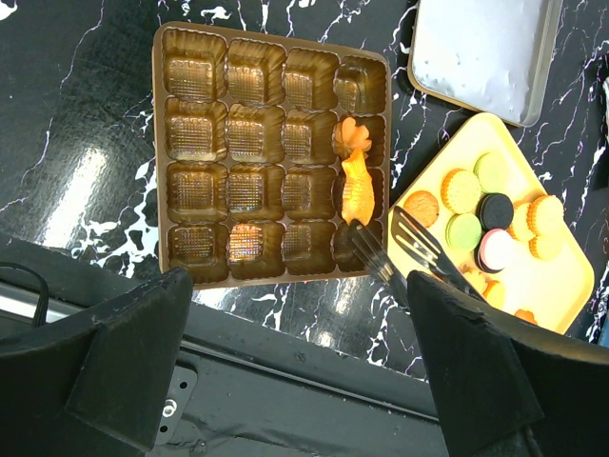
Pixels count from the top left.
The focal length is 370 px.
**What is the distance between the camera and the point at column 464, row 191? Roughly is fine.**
40 cm

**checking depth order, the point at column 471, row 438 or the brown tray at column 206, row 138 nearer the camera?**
The point at column 471, row 438

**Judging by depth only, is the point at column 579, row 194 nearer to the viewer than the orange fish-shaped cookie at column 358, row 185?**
Nope

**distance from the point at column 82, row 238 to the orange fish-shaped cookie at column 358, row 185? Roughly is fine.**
22 cm

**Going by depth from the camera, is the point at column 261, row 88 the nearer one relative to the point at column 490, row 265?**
Yep

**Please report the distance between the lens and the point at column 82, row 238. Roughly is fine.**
28 cm

